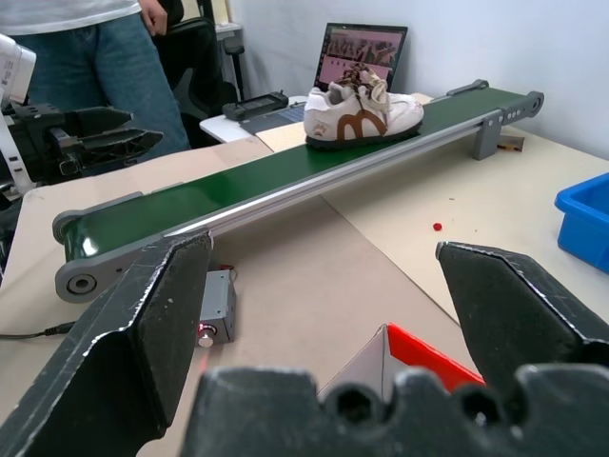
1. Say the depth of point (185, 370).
7.8 cm.
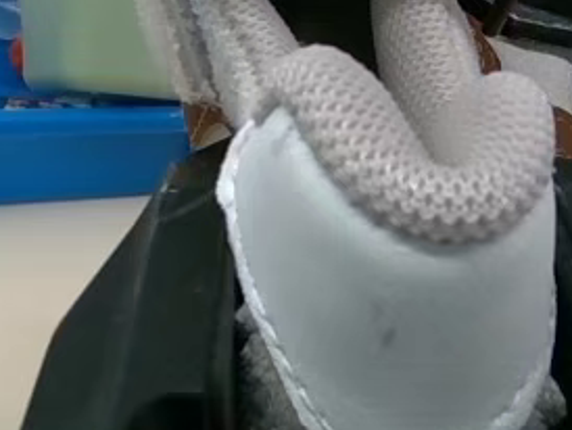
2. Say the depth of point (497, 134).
6.2 cm.
